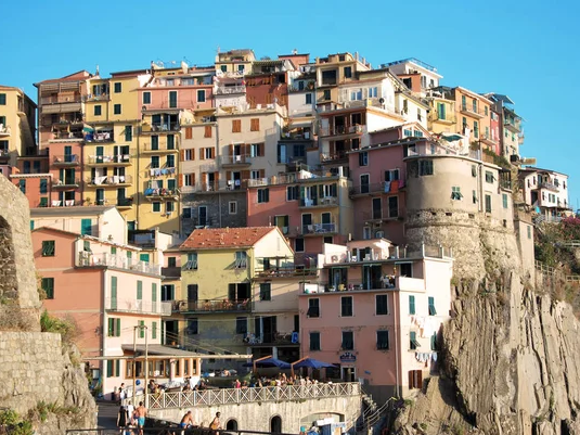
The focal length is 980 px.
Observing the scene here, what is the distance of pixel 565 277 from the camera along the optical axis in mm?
79627

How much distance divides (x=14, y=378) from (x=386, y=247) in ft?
133

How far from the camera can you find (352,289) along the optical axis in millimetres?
61810

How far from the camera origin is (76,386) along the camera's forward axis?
31424 millimetres

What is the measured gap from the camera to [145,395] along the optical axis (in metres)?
41.9

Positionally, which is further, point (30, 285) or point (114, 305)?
point (114, 305)

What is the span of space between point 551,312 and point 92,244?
3368 centimetres

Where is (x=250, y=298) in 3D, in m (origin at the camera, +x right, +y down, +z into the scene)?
(-2.63, 5.48, 66.16)

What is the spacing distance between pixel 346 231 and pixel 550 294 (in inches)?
648

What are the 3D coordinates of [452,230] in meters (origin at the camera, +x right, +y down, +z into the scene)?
(11.24, 0.90, 68.04)

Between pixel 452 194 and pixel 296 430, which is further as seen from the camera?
pixel 452 194

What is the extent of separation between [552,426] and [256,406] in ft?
81.3

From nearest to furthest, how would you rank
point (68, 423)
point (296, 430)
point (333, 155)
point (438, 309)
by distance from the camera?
point (68, 423) < point (296, 430) < point (438, 309) < point (333, 155)

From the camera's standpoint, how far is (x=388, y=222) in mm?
71418

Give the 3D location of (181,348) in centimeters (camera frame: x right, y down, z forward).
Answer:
(-718, 868, 6491)

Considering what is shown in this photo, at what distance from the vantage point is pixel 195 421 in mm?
45101

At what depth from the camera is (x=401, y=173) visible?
234 feet

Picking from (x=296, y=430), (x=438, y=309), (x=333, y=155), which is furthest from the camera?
(x=333, y=155)

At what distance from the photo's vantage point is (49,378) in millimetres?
30010

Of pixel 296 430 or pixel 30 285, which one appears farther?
pixel 296 430

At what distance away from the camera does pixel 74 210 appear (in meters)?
64.9

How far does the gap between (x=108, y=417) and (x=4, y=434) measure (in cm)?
1595

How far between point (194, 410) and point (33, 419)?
17.9m
